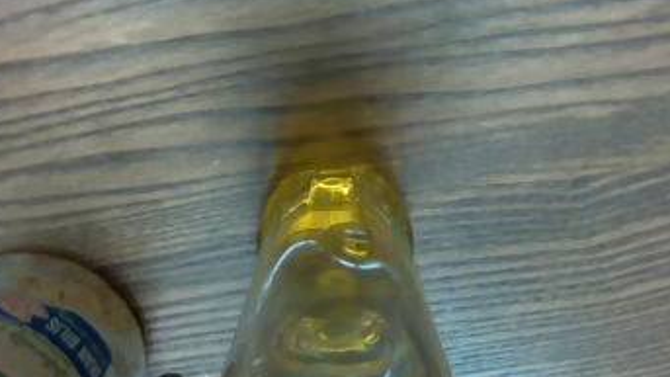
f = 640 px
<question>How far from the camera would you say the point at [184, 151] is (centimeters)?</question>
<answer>18.9</answer>
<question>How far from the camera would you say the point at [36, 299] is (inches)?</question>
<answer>6.7</answer>
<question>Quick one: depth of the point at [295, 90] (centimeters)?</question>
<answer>18.3</answer>
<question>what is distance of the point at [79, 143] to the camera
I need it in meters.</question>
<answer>0.189</answer>
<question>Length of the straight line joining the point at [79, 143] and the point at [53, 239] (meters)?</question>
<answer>0.032</answer>
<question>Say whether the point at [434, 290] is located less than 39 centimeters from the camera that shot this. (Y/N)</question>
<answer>Y.</answer>
